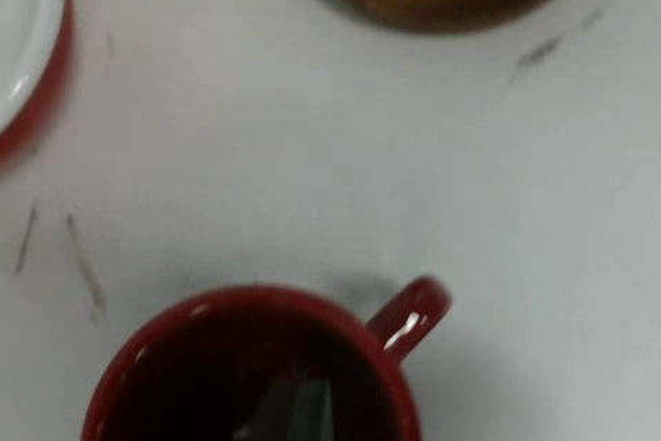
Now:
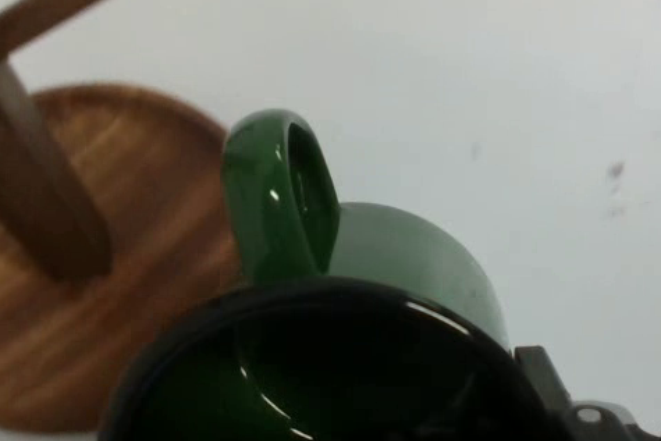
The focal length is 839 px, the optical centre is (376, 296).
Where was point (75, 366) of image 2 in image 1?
out of view
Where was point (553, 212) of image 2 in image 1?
out of view
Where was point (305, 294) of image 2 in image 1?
moved
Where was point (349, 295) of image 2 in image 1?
moved
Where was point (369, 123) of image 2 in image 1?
out of view
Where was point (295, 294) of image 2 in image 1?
moved
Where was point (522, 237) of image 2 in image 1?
out of view
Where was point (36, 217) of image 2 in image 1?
out of view
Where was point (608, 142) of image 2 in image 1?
out of view
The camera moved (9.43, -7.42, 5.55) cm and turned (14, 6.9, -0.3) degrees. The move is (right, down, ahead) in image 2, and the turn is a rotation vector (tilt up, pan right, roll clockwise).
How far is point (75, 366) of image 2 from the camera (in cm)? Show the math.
Match in image 1: out of view, so can't triangulate
Depth ≈ 29.7 cm
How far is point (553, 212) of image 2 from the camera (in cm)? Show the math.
Match in image 1: out of view, so can't triangulate
Depth ≈ 38.0 cm
